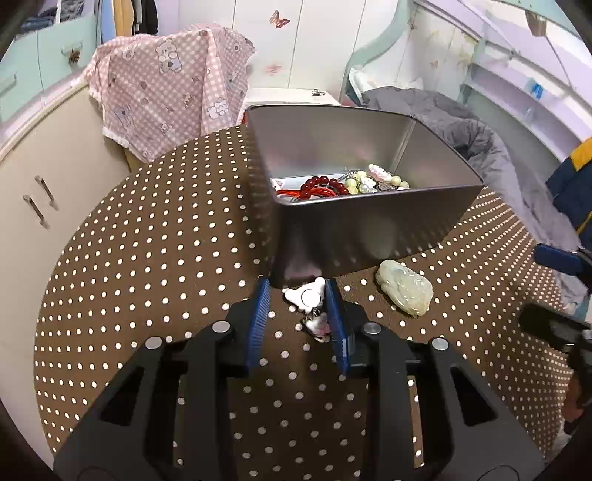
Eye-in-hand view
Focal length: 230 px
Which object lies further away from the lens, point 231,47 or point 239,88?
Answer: Point 239,88.
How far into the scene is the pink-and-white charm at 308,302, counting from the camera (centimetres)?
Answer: About 11.7 cm.
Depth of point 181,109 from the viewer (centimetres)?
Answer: About 63.9 cm.
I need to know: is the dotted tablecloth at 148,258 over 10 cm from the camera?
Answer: Yes.
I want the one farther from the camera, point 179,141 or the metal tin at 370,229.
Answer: Point 179,141.
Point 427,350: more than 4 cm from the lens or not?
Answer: Yes.
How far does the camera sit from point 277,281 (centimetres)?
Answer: About 12.1 cm.
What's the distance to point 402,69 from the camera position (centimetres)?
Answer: About 122.8 cm.
